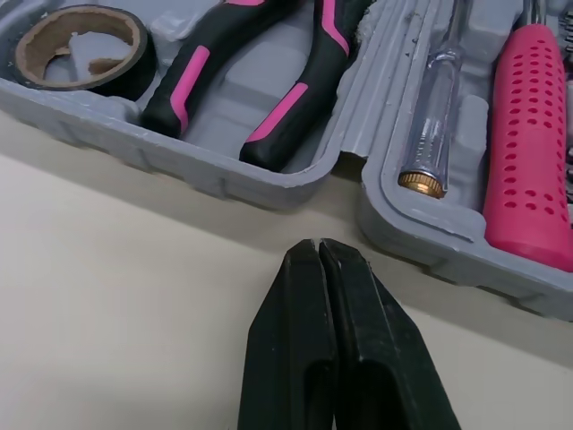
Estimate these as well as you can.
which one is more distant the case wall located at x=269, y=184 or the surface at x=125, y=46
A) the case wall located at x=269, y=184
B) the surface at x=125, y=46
B
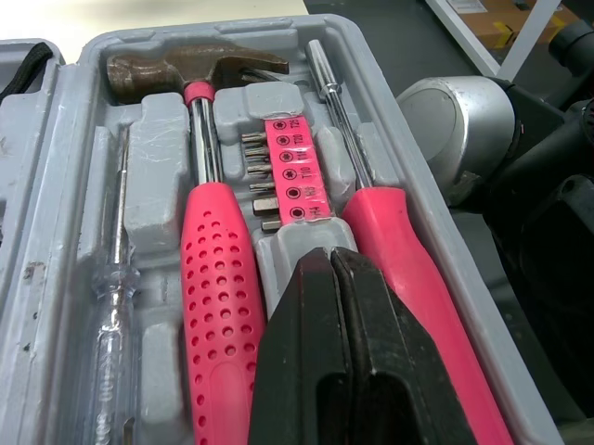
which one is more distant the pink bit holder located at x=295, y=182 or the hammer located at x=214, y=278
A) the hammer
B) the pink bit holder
B
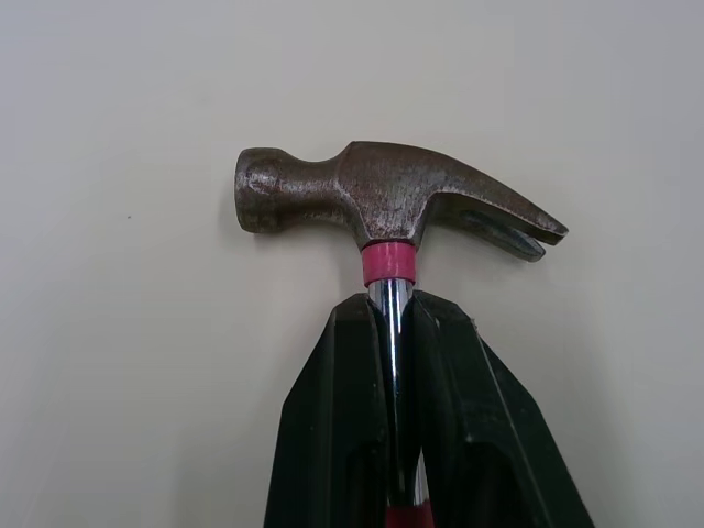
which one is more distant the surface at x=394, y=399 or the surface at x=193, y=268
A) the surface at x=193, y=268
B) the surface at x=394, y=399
A
